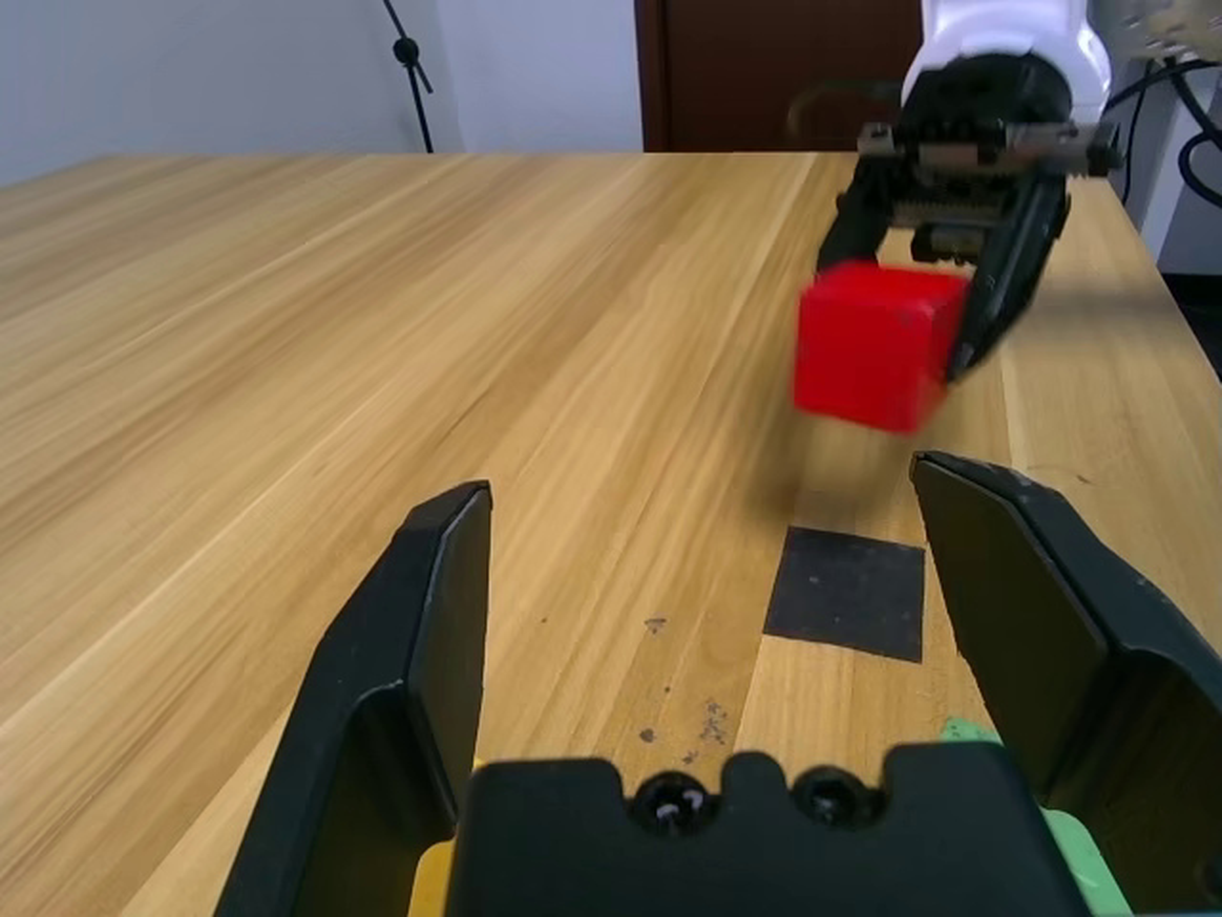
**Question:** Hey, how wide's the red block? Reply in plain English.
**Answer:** Maybe 4.6 cm.

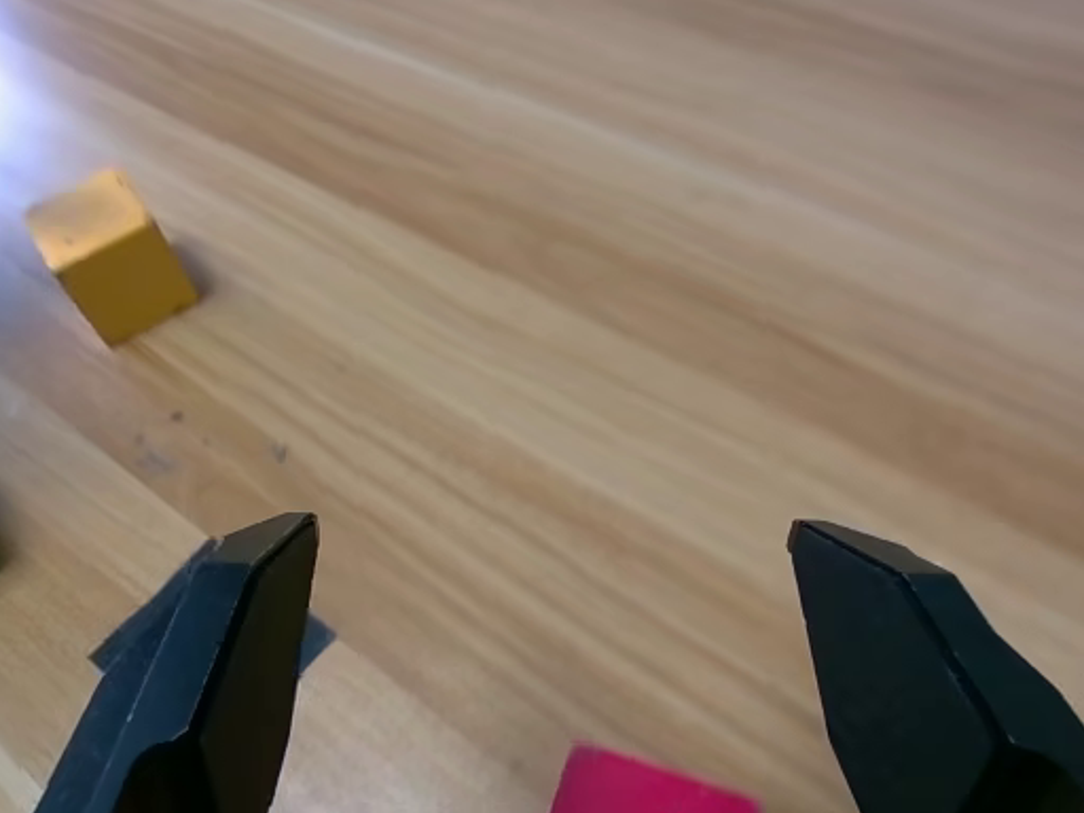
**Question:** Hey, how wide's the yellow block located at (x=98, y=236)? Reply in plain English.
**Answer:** Maybe 4.1 cm.

